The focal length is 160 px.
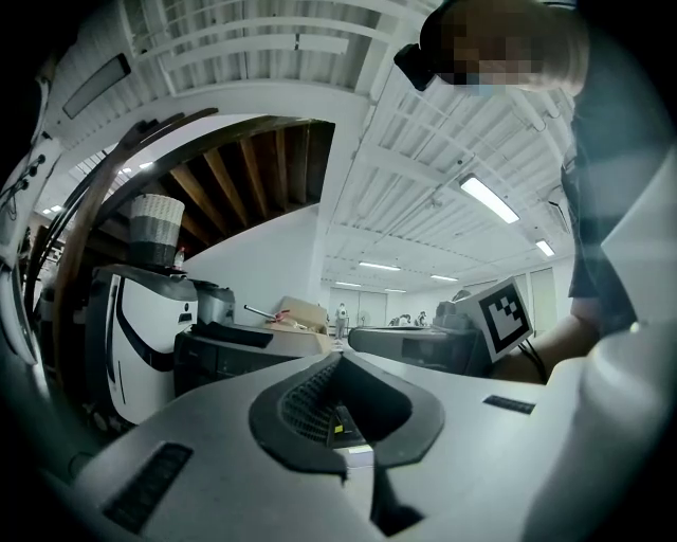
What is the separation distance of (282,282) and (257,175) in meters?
1.263

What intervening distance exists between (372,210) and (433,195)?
3.380 ft

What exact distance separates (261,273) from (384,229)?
239.4cm

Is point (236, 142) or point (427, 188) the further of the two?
point (427, 188)

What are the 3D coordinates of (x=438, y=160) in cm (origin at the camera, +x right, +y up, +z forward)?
(110.7, 124.3, 138.1)

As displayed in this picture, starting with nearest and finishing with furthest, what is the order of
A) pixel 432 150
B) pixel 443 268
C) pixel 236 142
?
pixel 236 142, pixel 432 150, pixel 443 268

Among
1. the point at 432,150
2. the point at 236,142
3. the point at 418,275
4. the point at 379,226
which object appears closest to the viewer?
the point at 236,142

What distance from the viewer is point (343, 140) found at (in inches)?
43.58

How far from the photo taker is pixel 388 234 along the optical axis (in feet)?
10.554

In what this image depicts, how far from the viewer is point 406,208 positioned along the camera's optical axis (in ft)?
7.527

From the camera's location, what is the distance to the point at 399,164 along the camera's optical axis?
55.53 inches

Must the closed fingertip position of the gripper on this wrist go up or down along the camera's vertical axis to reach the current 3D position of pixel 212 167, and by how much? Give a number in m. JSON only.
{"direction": "up", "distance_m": 0.869}

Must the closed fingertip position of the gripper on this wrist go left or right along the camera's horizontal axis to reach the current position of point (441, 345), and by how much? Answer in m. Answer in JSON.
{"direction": "right", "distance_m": 0.084}

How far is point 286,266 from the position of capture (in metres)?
2.028

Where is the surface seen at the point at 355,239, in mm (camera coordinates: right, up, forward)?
(410, 757, 3599)

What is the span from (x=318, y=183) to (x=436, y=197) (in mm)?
1470

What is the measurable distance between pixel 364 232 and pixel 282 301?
83.90 inches

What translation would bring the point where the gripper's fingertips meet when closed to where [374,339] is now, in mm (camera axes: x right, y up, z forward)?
(27, -10, 35)

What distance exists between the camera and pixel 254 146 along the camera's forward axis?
41.54 inches

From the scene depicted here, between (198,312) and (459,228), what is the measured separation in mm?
4003

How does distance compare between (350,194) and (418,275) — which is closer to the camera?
(350,194)

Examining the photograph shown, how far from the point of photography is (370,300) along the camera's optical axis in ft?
21.069

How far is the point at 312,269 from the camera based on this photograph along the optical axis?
225.2 centimetres

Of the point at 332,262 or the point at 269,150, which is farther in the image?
the point at 332,262

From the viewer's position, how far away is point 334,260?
5.087 metres

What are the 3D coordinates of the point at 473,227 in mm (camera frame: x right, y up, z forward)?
(2534, 860, 2417)

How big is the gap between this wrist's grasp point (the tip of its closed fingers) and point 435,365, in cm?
8.6
